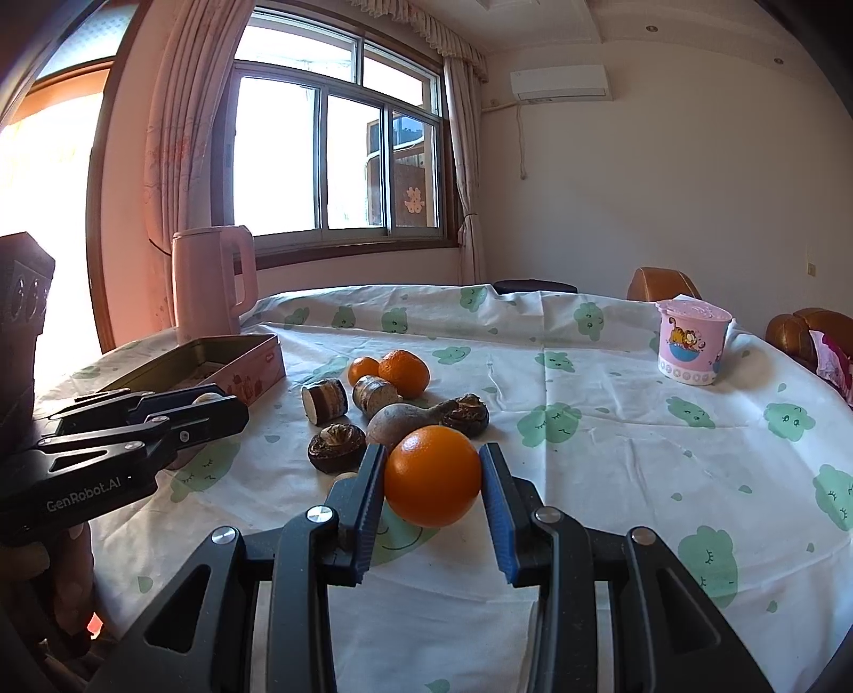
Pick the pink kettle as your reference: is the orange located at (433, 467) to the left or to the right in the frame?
Right.
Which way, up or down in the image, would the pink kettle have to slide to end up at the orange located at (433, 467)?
Down.
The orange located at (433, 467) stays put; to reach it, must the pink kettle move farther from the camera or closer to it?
Closer.
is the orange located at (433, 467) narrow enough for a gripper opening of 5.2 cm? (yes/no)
Yes.
